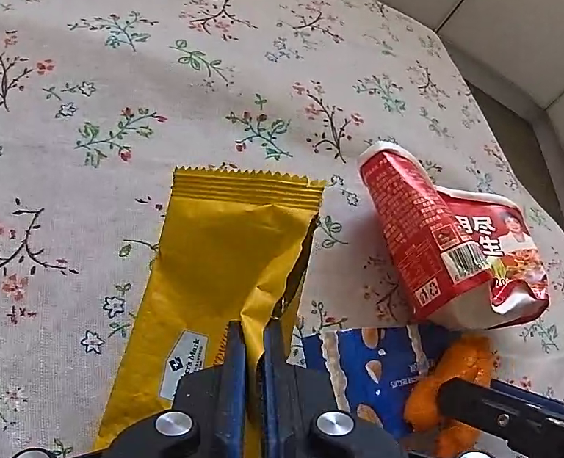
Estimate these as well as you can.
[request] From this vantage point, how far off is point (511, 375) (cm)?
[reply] 25.7
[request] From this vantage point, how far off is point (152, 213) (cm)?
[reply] 20.7
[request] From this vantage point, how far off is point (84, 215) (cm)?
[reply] 19.1
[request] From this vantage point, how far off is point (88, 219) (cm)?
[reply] 19.1
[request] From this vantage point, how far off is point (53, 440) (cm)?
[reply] 14.0
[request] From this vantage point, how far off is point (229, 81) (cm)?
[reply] 26.2
